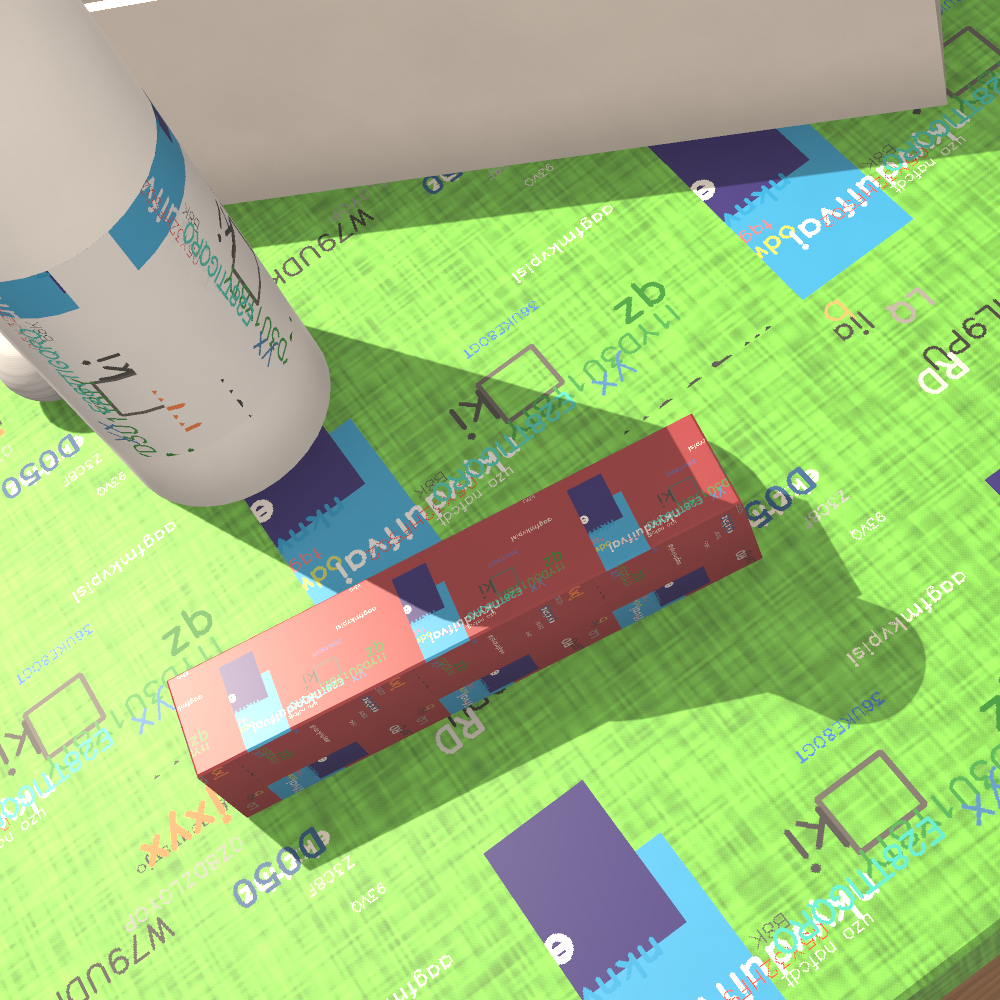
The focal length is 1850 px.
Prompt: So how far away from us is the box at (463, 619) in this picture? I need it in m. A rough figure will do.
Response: 0.61

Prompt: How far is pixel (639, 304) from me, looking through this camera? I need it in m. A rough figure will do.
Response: 0.70

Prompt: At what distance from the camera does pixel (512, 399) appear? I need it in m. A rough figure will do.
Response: 0.69

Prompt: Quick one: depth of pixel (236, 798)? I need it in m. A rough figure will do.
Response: 0.63

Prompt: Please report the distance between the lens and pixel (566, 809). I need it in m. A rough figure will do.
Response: 0.61

